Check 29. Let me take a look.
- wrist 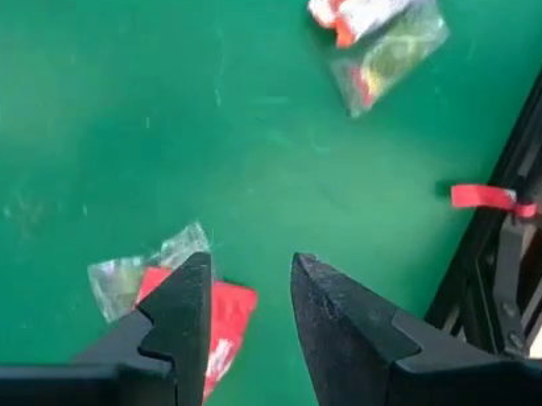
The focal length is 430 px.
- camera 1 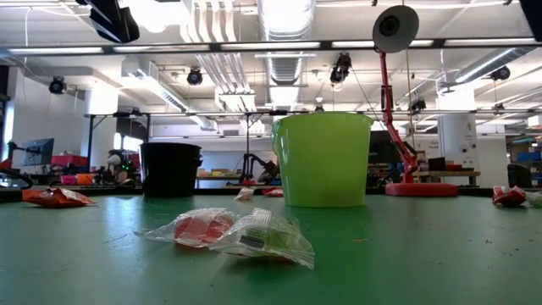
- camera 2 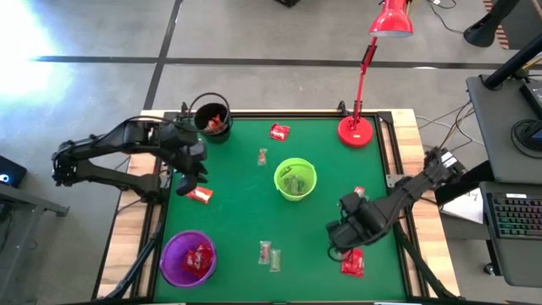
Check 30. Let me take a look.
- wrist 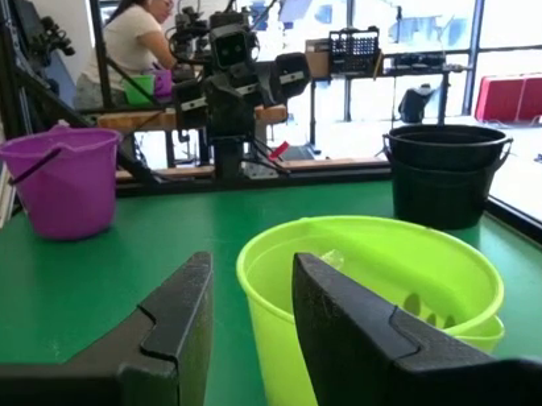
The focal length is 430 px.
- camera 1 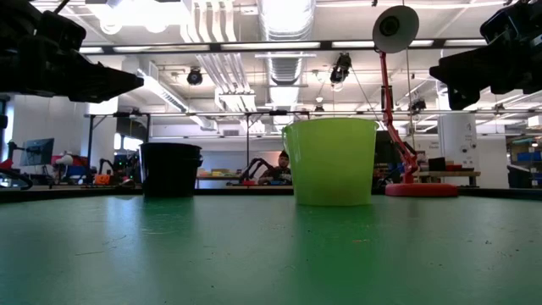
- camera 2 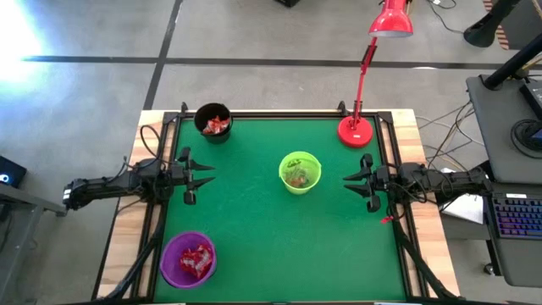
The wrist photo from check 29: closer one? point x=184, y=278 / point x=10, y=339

Point x=184, y=278.

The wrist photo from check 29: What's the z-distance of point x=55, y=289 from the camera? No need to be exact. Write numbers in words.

Two hundred forty-five millimetres.

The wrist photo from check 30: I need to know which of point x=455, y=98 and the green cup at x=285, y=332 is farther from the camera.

Point x=455, y=98.

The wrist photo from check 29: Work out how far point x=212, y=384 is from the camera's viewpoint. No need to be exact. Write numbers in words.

Two hundred seventy-eight millimetres.

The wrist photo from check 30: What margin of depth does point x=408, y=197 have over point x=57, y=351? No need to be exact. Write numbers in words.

Two hundred fifty-four millimetres.

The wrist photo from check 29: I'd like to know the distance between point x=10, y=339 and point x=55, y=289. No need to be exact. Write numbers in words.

Forty-four millimetres.

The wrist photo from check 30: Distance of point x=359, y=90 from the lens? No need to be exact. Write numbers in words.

Four thousand four hundred twenty-seven millimetres.

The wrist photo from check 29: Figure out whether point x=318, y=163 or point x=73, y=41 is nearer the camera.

Point x=73, y=41.

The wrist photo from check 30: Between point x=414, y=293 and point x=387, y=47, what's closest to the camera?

Point x=414, y=293.

